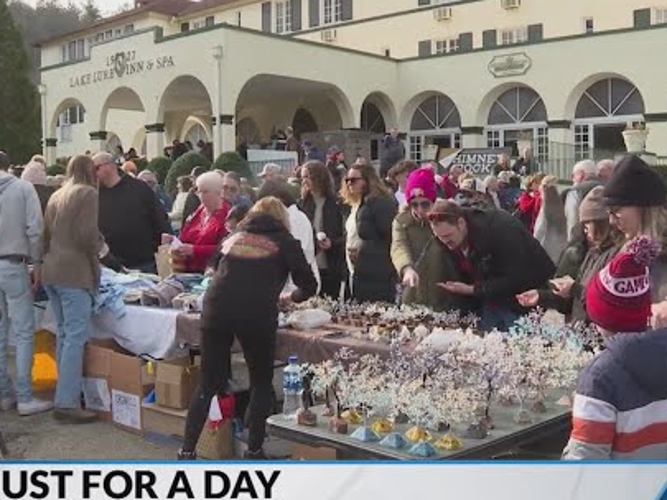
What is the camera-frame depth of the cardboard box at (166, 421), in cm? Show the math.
Opposite edges: (141, 419), (184, 429)
Physical size across the line of sight ≈ 26.5 cm
Size in pixels = √((184 − 141)² + (429 − 419)²) = 44 px
Focal length ≈ 850 px
Distance from the camera = focal length × physical size / size in pixels = 850 × 26.5 / 44 = 511.9 cm
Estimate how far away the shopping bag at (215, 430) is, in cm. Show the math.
Opposite edges: (217, 395), (216, 459)
Physical size across the line of sight ≈ 36.0 cm
Size in pixels = √((217 − 216)² + (459 − 395)²) = 64 px
Distance from the camera = focal length × physical size / size in pixels = 850 × 36.0 / 64 = 478.1 cm
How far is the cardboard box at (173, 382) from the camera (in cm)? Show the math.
Opposite edges: (176, 361), (176, 410)
Physical size across the line of sight ≈ 29.6 cm
Size in pixels = 410 − 361 = 49 px
Distance from the camera = focal length × physical size / size in pixels = 850 × 29.6 / 49 = 513.5 cm
